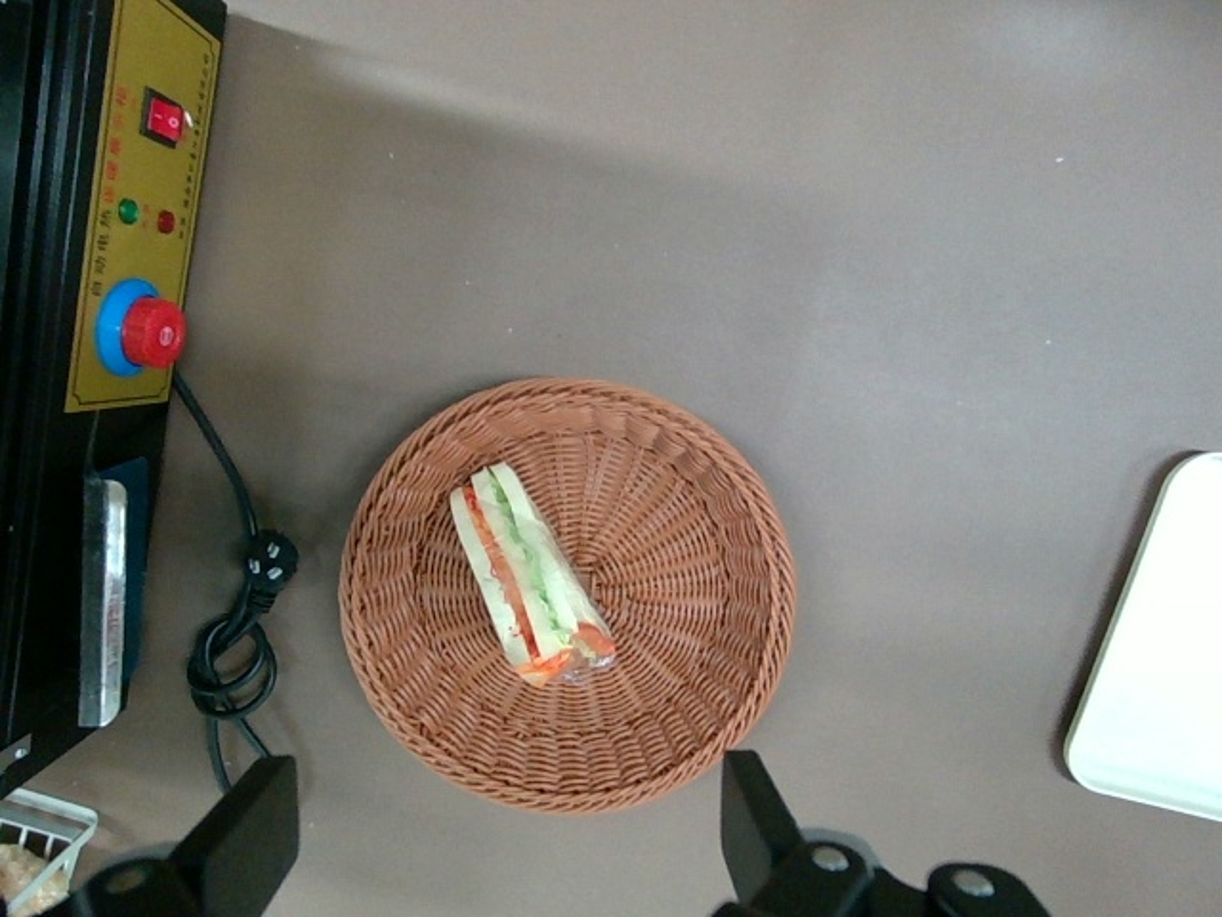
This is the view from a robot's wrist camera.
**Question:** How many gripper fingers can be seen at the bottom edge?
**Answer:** There are two gripper fingers.

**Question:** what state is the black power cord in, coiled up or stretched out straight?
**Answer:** coiled up

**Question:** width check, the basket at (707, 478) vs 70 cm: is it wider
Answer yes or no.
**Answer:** No

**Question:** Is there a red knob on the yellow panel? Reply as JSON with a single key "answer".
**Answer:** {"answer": "yes"}

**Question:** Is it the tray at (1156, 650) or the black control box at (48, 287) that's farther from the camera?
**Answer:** The tray

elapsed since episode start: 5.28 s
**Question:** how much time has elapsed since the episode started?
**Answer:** 5.28 s

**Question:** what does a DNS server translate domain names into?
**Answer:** IP addresses

